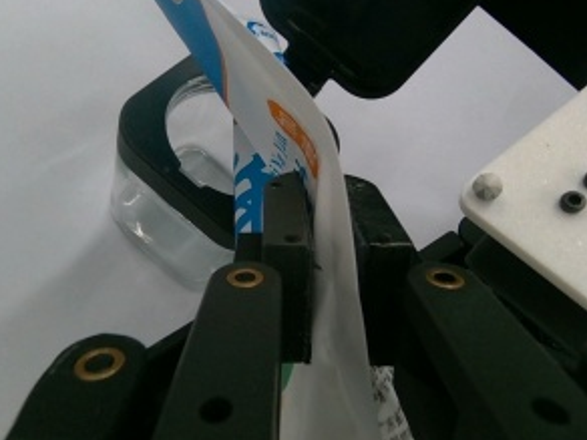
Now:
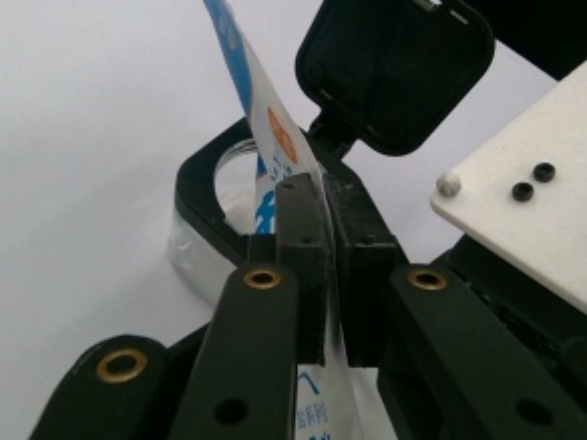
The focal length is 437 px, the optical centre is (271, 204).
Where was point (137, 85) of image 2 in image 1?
[67, 13]
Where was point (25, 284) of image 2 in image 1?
out of view
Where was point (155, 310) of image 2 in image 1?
[98, 274]
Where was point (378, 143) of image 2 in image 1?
[353, 84]
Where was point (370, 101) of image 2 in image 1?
[346, 34]
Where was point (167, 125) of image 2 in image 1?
[105, 62]
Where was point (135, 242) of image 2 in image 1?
[71, 196]
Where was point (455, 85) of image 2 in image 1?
[445, 16]
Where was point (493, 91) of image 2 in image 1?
[452, 41]
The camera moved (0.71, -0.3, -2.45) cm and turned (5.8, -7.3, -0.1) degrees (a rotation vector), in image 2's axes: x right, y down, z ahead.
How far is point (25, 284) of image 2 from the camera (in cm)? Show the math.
In image 1: out of view, so can't triangulate
Estimated depth ≈ 22.3 cm
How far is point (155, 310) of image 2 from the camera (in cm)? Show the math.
In image 1: (98, 274)
Lens distortion: small
Without the rotation = (98, 274) rotated by (-5.8, 7.3, 0.1) degrees = (157, 316)
Parallax in y = 316 − 310 = 6 px, too small to triangulate
Estimated depth ≈ 23.4 cm
